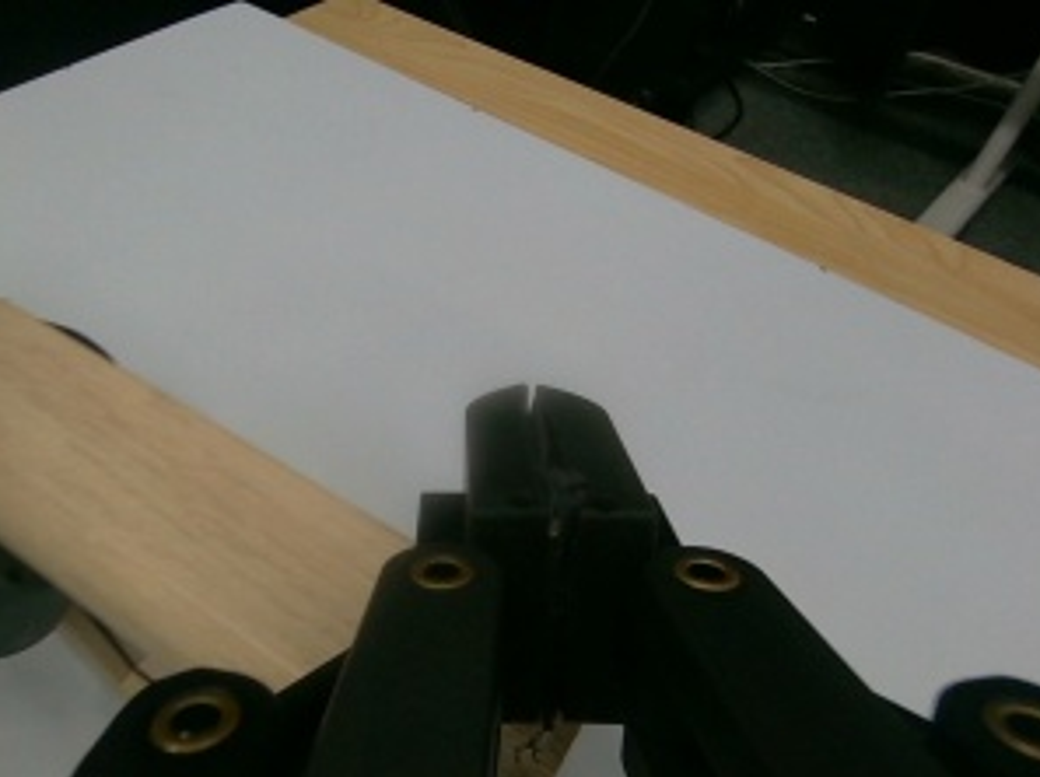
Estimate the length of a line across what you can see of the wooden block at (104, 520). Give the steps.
True size ≈ 3.1 cm
Endpoints: (64, 589), (175, 402)
Size in the image = sqrt((175 - 64)^2 + (589 - 402)^2) = 217 px
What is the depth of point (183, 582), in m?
0.094
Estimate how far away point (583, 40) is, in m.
1.402
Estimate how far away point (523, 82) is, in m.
0.473
